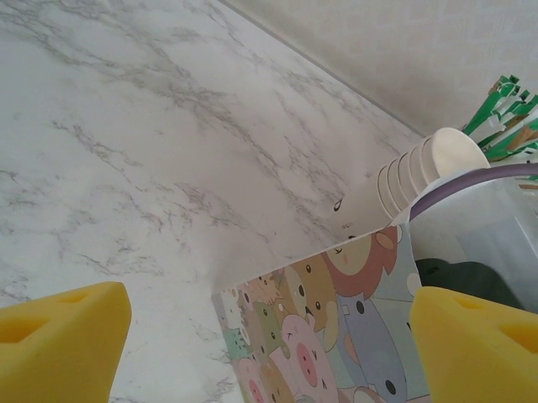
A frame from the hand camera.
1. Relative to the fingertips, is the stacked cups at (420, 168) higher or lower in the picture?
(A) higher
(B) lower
A
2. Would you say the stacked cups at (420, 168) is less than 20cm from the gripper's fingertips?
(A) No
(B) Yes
A
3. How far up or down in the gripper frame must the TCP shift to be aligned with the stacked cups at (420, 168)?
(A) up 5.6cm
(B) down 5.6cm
B
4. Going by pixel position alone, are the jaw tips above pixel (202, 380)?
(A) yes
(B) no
A
